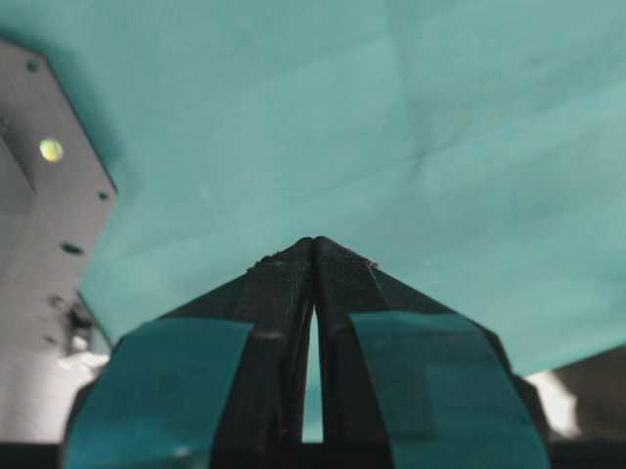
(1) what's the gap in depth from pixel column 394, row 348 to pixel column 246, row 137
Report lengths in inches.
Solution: 10.8 in
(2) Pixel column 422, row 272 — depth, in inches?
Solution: 17.5 in
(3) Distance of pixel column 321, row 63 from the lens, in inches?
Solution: 14.0 in
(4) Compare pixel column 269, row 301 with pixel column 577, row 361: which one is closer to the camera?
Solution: pixel column 269, row 301
